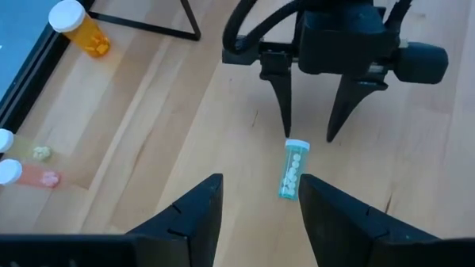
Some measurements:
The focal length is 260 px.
Looking at the white cap @ [66, 16] and the pale blue-green bottle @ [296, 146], the one closer to the robot's fingers is the pale blue-green bottle.
